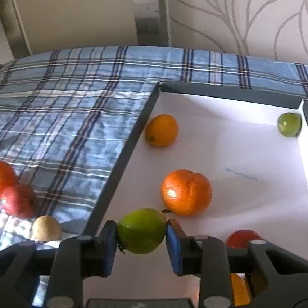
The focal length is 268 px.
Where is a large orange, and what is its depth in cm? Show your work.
Position in the image: (186, 192)
Endpoints: (160, 190), (211, 196)
Apparent size = sqrt((211 - 160)**2 + (196 - 190)**2) = 51 px
Real size ~ 3.9 cm
Depth = focal length * real size / apparent size = 268 * 3.9 / 51 = 20.5 cm
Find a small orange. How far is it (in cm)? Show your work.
Position in the image: (161, 129)
Endpoints: (159, 147), (163, 114)
Apparent size = sqrt((163 - 159)**2 + (147 - 114)**2) = 33 px
Real size ~ 3.3 cm
Depth = focal length * real size / apparent size = 268 * 3.3 / 33 = 26.8 cm
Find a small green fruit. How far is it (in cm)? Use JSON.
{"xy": [289, 124], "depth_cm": 25.3}
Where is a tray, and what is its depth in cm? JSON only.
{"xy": [121, 170], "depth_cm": 21.7}
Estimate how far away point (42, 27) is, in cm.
52.8
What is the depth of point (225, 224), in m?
0.202
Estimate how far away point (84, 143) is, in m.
0.296
